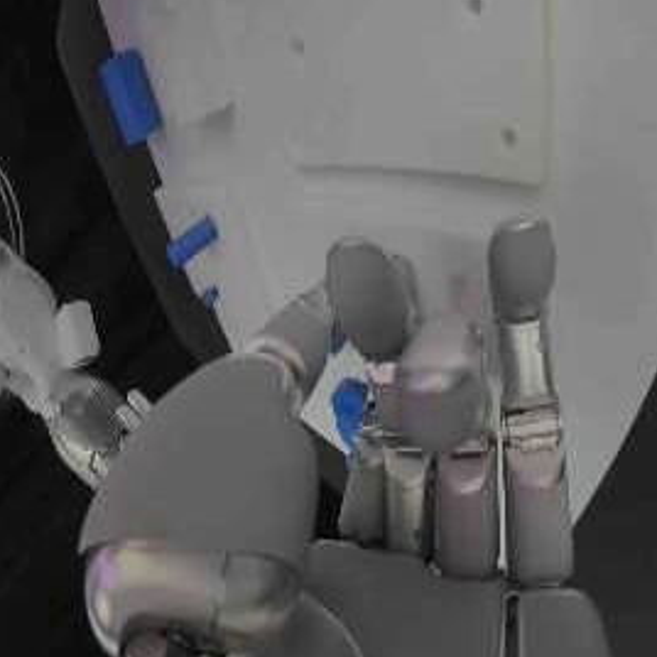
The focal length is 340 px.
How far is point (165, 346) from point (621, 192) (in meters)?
1.601

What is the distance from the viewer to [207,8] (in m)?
0.136

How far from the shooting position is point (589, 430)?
0.115 metres

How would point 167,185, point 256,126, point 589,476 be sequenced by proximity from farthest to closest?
point 167,185 > point 256,126 > point 589,476

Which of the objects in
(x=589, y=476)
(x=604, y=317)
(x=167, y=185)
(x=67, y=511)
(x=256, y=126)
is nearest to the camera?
(x=604, y=317)

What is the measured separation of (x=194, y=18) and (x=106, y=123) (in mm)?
352

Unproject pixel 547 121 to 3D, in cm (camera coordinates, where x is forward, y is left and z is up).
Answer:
(7.9, -6.3, 4.9)

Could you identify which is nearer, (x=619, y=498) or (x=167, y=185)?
(x=619, y=498)

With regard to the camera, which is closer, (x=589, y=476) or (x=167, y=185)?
(x=589, y=476)

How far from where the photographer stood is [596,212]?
0.080 meters

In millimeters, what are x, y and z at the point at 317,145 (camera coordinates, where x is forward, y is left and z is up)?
(137, 5, 63)

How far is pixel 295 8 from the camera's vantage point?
0.107 m

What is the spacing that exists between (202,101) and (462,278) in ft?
0.477

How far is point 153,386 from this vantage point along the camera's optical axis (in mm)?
1253

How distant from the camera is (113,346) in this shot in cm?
129.7

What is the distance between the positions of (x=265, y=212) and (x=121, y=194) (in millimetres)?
438

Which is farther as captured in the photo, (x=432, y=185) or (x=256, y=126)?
(x=256, y=126)

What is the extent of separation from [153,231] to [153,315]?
1.123 metres

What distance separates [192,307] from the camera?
0.495 metres

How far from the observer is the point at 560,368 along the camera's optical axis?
0.114 metres

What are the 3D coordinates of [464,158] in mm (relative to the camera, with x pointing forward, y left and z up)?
(96, -43, 43)

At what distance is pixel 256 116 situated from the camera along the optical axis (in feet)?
0.528

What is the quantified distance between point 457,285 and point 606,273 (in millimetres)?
54
